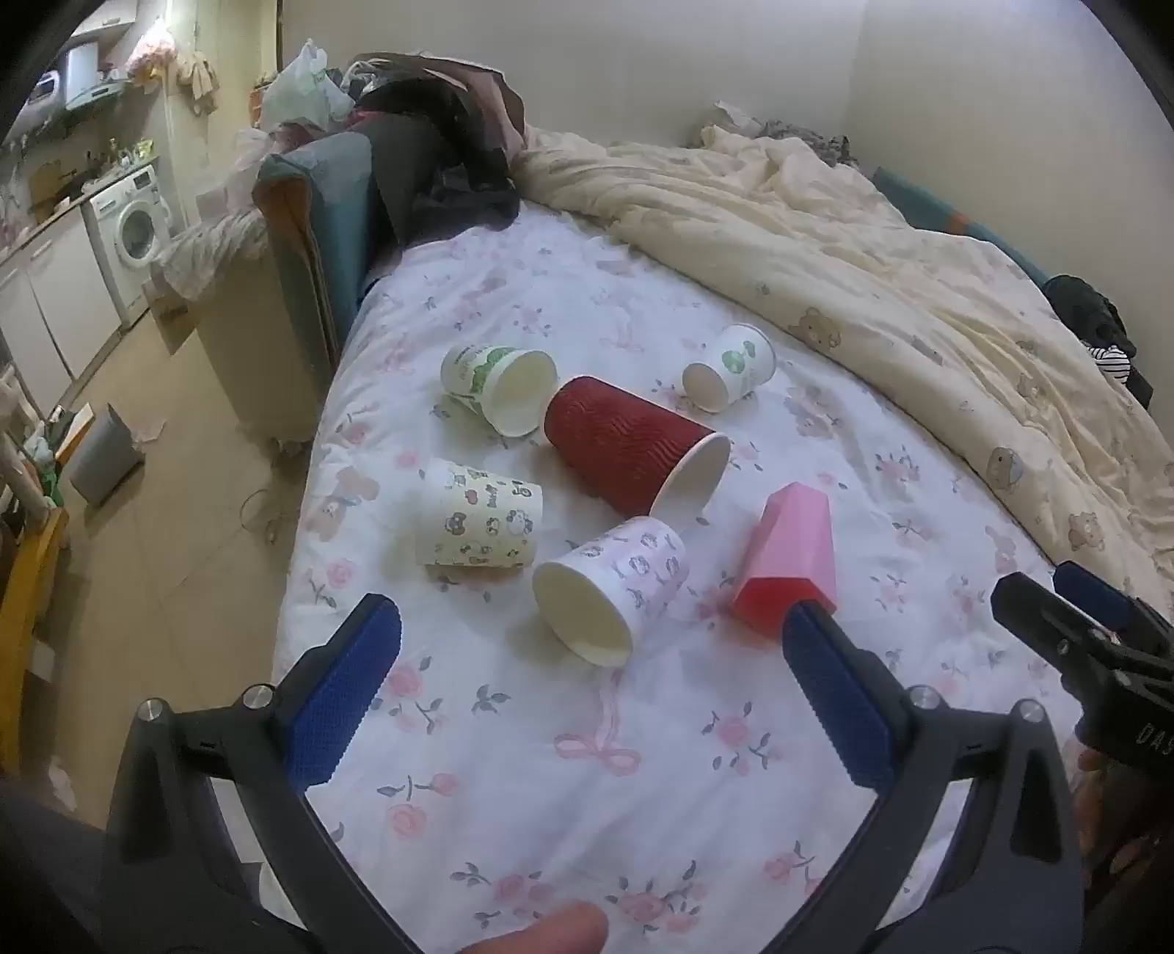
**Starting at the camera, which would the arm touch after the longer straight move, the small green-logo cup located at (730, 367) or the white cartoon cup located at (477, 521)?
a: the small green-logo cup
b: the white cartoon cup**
a

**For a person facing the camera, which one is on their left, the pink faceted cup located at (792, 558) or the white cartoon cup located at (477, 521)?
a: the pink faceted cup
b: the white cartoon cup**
a

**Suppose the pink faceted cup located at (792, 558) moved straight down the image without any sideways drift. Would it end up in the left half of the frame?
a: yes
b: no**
b

